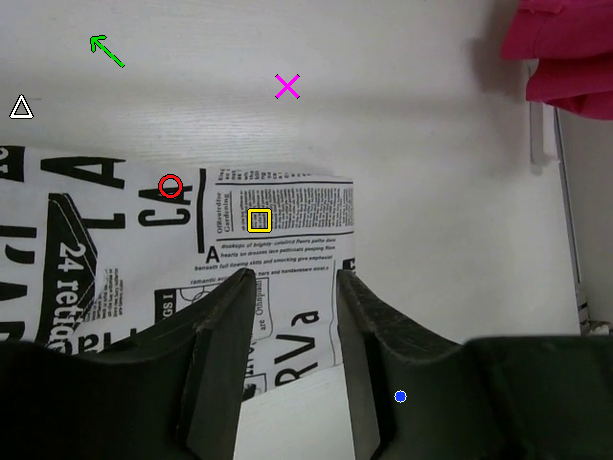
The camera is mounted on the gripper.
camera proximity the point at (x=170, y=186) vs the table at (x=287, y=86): point at (x=170, y=186)
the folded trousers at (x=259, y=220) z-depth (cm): 33
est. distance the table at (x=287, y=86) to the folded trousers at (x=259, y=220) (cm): 15
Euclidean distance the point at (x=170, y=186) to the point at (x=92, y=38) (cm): 13
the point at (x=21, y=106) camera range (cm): 27
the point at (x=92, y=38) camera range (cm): 29
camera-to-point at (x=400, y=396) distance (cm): 5
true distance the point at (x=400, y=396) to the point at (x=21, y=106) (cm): 33
